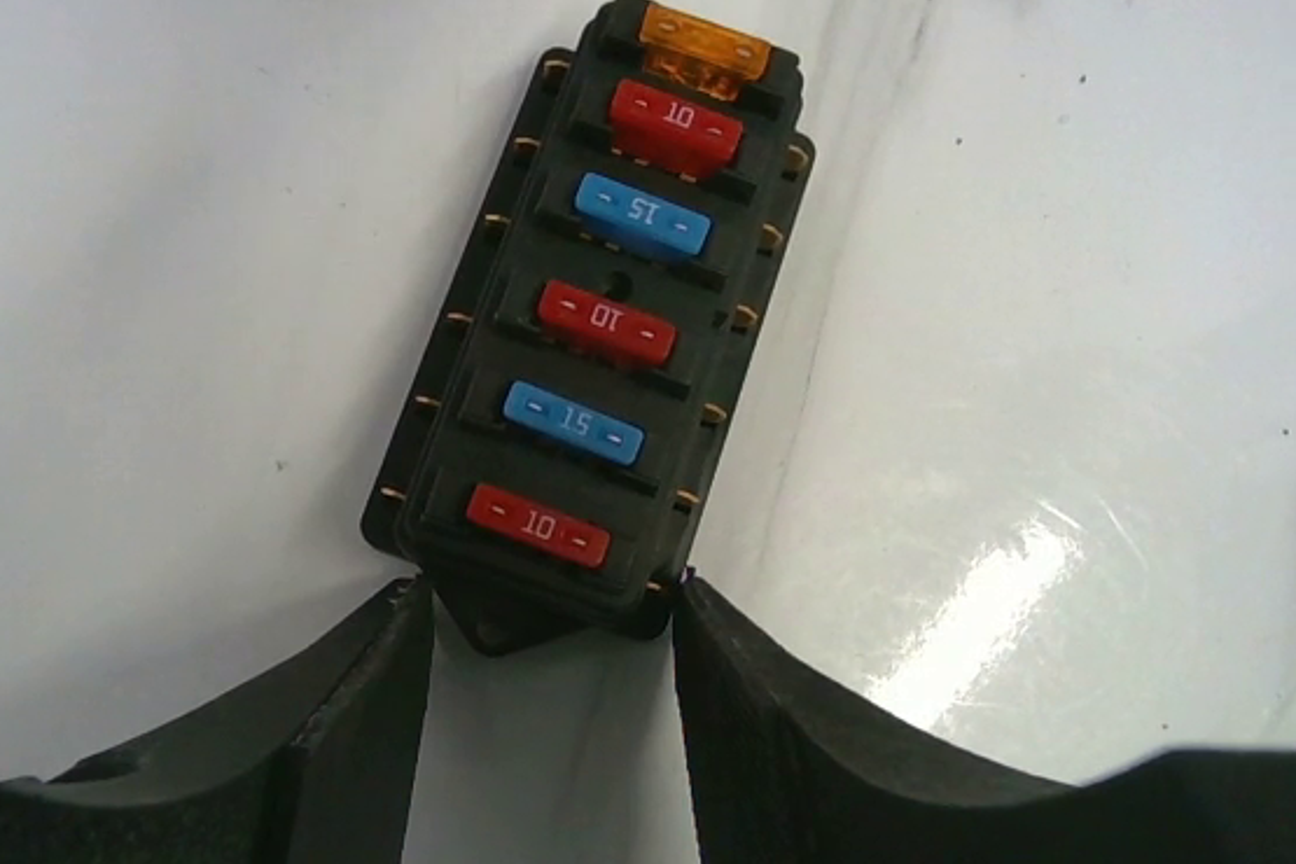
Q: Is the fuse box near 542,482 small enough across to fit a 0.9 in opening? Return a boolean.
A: false
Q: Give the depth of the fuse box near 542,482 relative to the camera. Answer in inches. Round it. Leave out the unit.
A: 5
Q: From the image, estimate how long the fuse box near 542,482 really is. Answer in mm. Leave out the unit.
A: 104
